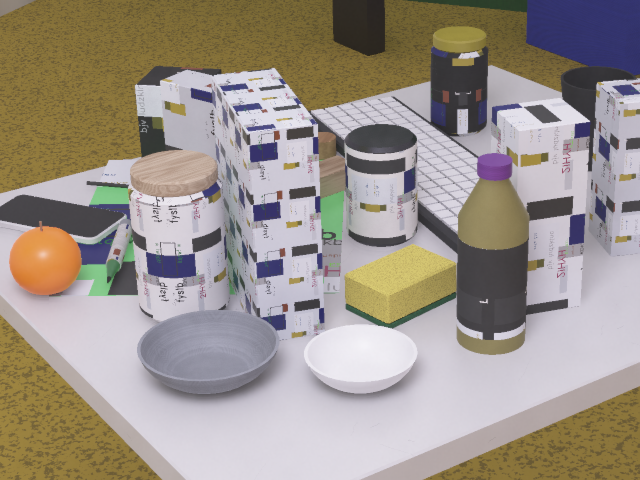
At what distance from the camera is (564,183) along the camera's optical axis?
1268 millimetres

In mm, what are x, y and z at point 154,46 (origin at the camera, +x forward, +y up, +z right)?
(4587, 628, -537)

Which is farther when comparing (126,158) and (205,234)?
(126,158)

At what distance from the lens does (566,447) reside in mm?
2461

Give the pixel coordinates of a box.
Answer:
(548,193)

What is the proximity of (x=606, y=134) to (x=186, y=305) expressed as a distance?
447 millimetres

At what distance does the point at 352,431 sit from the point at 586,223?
0.46 m

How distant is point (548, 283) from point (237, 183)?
0.991 feet

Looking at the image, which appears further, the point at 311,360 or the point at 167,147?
the point at 167,147

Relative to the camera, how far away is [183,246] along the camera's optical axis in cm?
127.8

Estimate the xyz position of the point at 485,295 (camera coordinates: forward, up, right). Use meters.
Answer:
(1.229, -0.048, 0.144)

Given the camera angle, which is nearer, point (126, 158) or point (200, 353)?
point (200, 353)

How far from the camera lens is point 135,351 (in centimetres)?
127.9

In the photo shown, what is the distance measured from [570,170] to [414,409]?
26.4cm

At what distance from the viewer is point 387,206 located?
1.43m

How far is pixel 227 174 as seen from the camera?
1317 millimetres

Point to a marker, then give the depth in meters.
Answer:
[118,248], 1.437 meters

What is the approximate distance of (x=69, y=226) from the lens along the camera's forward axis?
150.5 centimetres

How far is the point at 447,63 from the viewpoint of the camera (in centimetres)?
168.4
